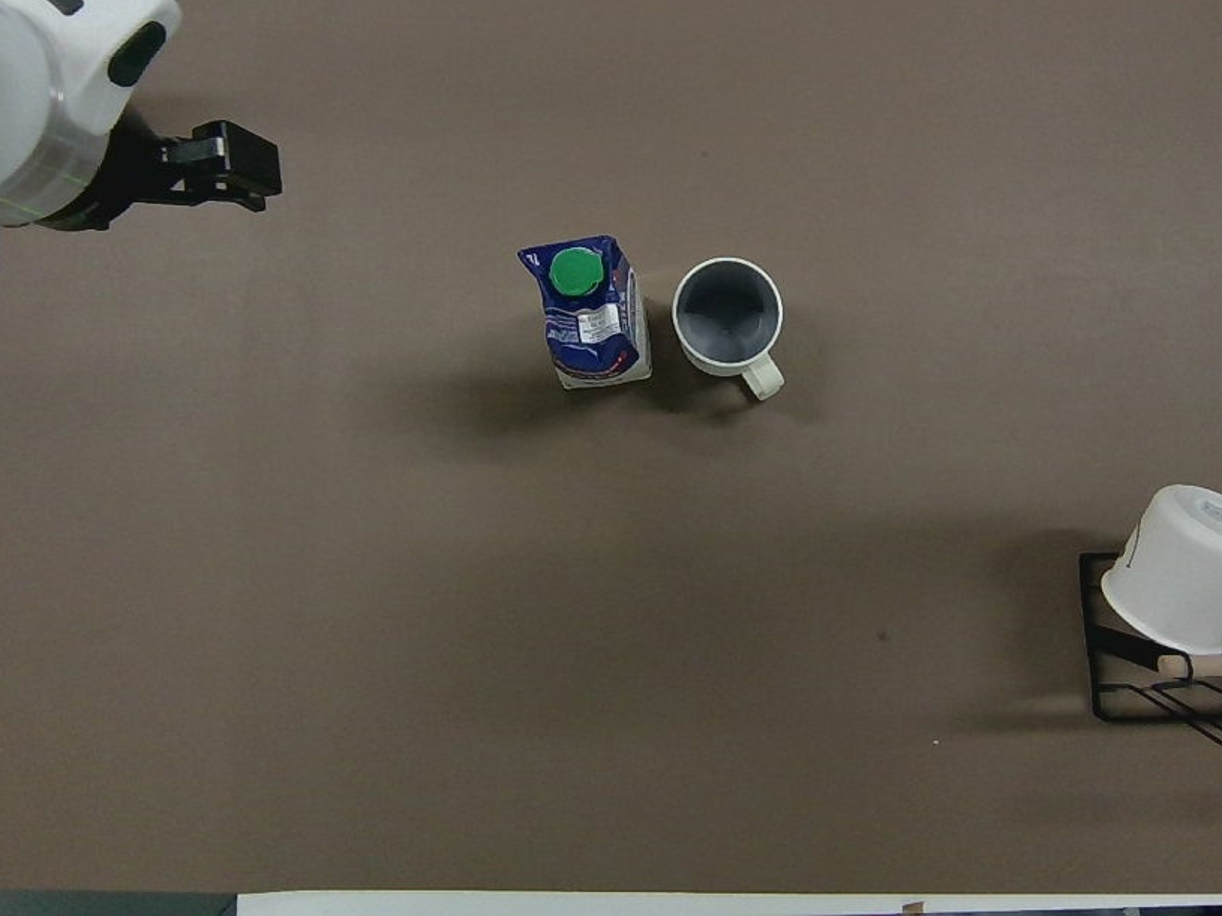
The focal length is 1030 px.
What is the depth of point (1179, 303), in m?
0.857
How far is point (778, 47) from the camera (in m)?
0.884
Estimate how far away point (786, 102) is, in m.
0.883
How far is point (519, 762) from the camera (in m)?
0.823
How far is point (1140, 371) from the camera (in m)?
0.852
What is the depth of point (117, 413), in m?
0.848
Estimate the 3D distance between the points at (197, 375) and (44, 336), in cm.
13.4
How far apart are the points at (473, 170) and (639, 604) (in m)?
0.392
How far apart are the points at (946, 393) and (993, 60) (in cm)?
29.3
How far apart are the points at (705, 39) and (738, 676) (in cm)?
53.9
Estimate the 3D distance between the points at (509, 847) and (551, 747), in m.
0.084
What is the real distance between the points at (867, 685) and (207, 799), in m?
0.531
